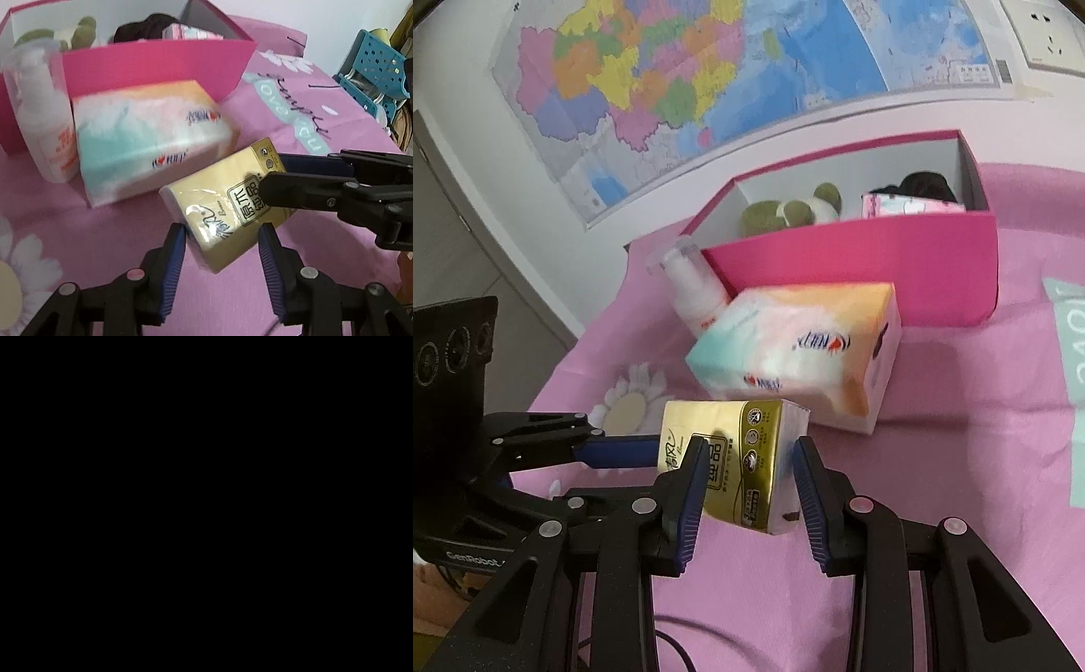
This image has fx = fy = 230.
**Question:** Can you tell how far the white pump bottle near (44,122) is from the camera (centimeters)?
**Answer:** 12.8 centimetres.

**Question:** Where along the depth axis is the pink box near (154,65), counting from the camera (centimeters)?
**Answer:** 19.4 centimetres.

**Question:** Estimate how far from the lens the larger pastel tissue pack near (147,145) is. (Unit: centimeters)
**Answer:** 15.3 centimetres.

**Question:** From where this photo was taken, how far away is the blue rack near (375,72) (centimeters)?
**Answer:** 63.0 centimetres.

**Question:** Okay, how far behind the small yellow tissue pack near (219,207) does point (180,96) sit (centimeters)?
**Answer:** 7.4 centimetres.

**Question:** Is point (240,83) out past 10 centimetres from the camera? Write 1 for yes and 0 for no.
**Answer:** 1

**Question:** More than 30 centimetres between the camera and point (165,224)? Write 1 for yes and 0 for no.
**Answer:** 0

